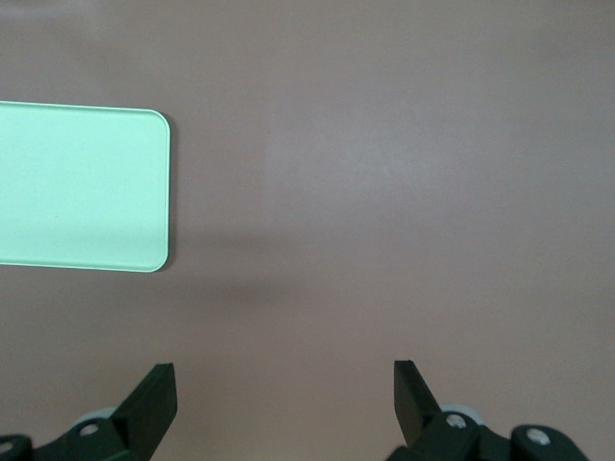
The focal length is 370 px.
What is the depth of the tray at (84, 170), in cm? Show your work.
True size: about 26.5 cm
Opposite edges: (79, 267), (87, 107)
Size in the image = sqrt((87 - 79)^2 + (267 - 107)^2) = 160 px
Depth = focal length * true size / size in the image = 370 * 26.5 / 160 = 61.3 cm
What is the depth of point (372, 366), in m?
0.645
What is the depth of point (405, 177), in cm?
61.0
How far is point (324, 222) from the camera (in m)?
0.618
